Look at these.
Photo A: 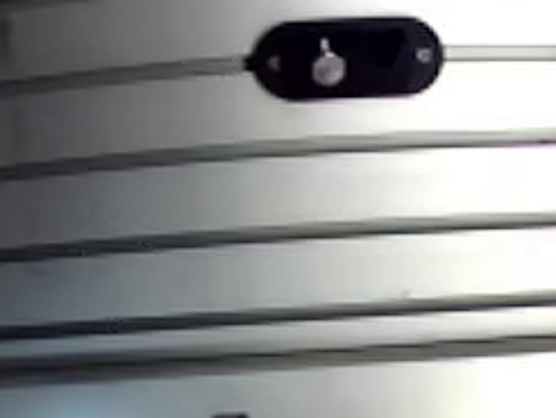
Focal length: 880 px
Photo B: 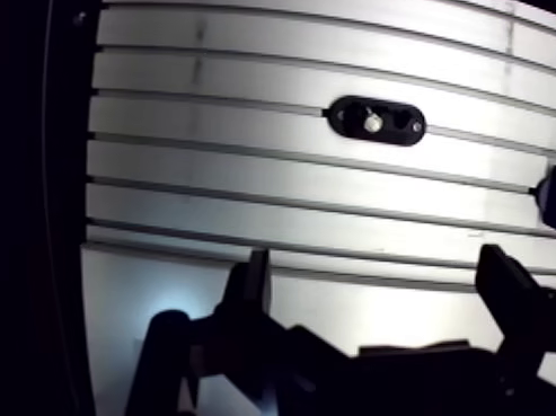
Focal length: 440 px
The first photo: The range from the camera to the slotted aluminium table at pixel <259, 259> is 509mm.
